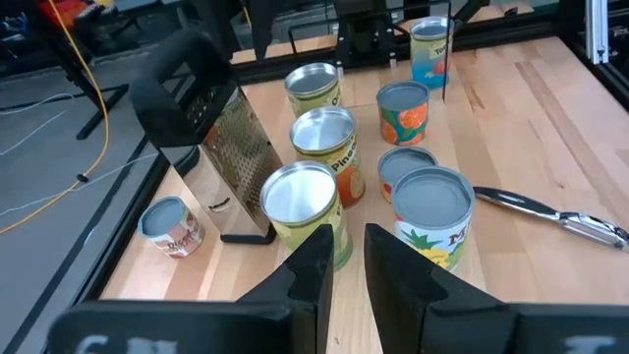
Question: If you convert top-origin pixel y to y-up coordinates using y' = height - y, which has the larger y', the black handle at pixel (163, 118) or the small can at pixel (169, 226)?
Answer: the black handle

Question: Which half of the picture would contain the small can at pixel (169, 226), right or left, after a flip that keeps the left and right edges where they are?
Answer: left

Question: Which way should a virtual pan shift the view, left or right, so that the small can at pixel (169, 226) drifts toward the centre?
Answer: left

Question: Turning the camera which way, left or right, would succeed in moving the black handle at pixel (163, 118) toward the centre of the frame?
Answer: left

